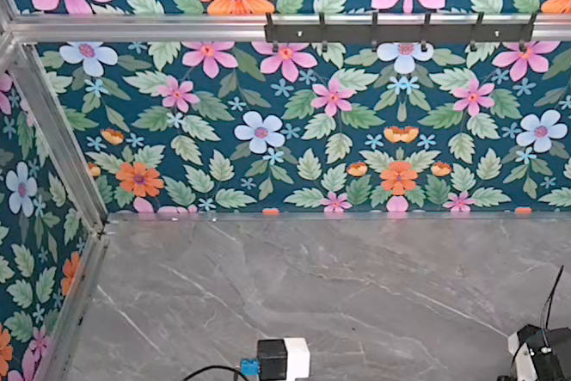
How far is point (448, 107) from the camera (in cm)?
108.5
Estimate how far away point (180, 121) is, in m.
1.100
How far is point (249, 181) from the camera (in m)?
1.208
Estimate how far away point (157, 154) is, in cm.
115.0
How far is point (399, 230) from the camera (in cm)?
122.0
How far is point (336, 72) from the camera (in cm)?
103.5
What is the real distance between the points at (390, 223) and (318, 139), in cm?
21.7
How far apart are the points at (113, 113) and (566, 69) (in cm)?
76.7
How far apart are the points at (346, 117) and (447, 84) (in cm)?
18.3
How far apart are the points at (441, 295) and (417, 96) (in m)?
0.346
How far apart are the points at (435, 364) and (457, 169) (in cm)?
38.5
